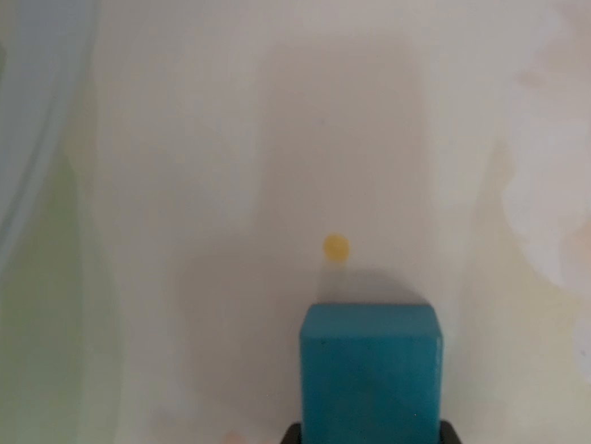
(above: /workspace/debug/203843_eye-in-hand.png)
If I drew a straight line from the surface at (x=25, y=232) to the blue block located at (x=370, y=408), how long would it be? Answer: about 0.090 metres
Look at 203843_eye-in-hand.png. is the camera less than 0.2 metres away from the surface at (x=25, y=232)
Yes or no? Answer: yes
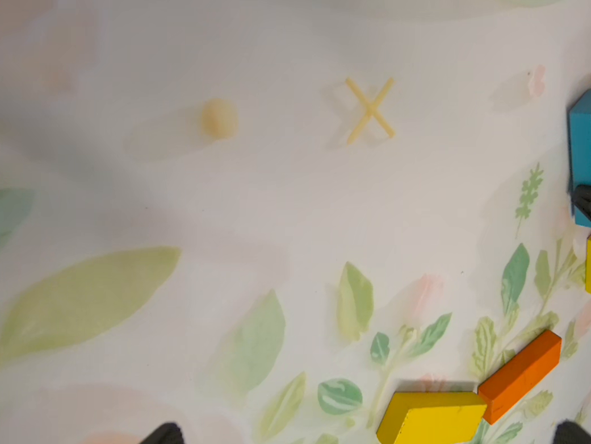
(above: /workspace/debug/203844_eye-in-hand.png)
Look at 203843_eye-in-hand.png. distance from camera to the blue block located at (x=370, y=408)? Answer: about 0.076 metres
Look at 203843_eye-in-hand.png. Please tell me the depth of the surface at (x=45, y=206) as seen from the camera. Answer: about 0.104 metres
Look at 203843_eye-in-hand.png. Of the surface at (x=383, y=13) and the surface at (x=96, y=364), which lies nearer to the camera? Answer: the surface at (x=383, y=13)
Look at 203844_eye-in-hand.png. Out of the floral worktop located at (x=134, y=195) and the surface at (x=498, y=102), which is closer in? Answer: the floral worktop located at (x=134, y=195)
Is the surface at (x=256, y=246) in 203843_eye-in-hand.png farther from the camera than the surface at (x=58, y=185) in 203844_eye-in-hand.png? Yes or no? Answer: no
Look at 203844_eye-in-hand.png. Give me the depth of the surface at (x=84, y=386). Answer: about 0.148 metres
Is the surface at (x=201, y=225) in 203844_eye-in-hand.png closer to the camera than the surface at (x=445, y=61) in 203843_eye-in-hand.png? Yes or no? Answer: no
